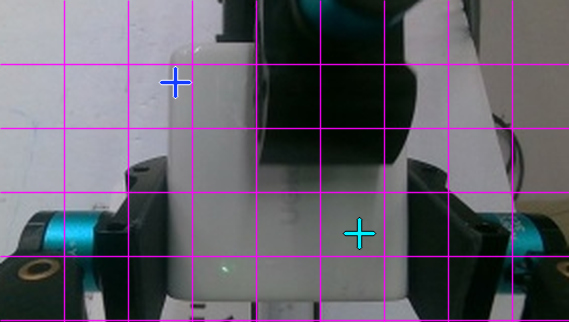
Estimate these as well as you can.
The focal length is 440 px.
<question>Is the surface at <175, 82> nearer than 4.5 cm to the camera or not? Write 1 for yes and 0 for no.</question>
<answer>0</answer>
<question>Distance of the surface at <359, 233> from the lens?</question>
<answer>9.5 cm.</answer>
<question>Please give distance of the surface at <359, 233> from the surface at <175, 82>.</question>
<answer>5.2 cm.</answer>
